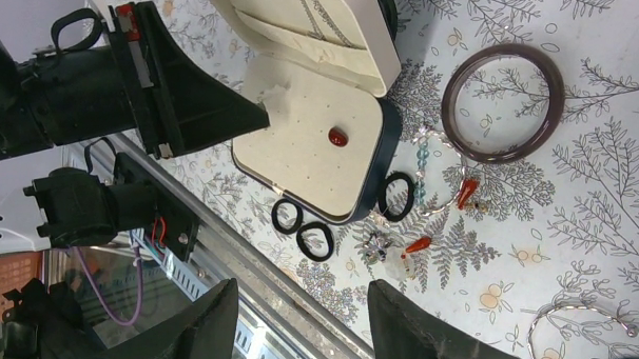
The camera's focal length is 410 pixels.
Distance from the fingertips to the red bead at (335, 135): 8 in.
